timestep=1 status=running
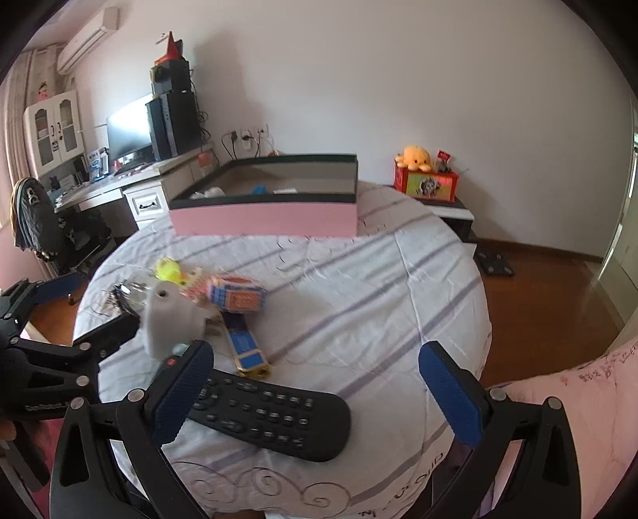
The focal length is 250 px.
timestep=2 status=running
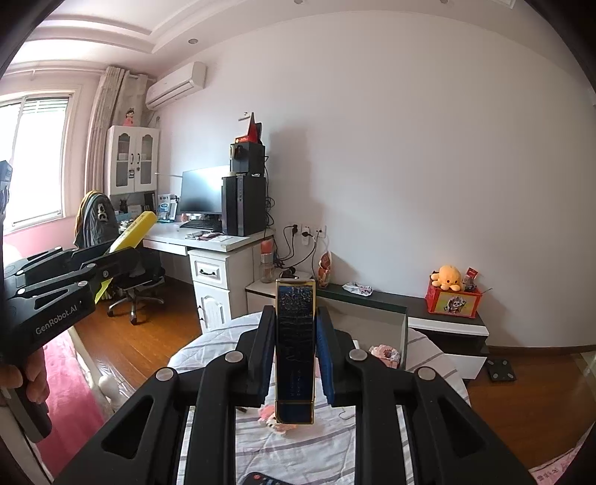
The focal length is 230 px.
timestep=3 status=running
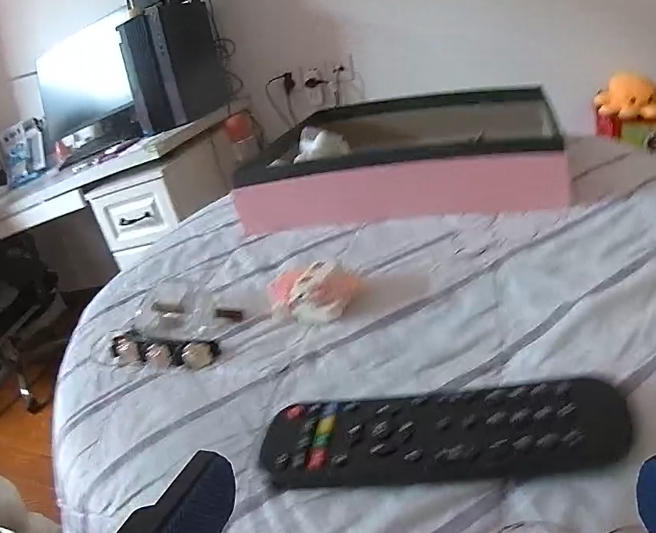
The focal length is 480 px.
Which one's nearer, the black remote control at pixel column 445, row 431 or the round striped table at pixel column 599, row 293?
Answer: The black remote control.
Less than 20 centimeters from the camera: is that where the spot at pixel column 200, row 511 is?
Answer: Yes.
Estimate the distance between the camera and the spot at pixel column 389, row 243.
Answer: 34.6 centimeters.
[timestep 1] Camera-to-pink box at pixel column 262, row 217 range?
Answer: 30.7 centimeters.
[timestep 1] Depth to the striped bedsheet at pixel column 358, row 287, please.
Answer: 22.9 centimeters.
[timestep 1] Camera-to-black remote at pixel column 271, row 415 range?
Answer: 12.5 centimeters.
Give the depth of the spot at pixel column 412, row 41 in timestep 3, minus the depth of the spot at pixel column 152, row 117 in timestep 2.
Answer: -59.6 centimeters.
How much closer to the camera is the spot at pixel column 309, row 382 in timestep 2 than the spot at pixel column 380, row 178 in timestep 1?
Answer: 123.1 centimeters.
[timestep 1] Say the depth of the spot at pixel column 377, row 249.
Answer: 27.7 centimeters.
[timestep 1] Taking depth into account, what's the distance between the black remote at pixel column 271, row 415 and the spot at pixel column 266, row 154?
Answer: 144.8 centimeters.
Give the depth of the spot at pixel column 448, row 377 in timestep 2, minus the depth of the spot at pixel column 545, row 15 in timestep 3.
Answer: -85.3 centimeters.
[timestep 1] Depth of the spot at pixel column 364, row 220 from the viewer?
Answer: 33.7 centimeters.
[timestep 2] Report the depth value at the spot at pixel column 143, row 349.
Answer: 124.8 centimeters.
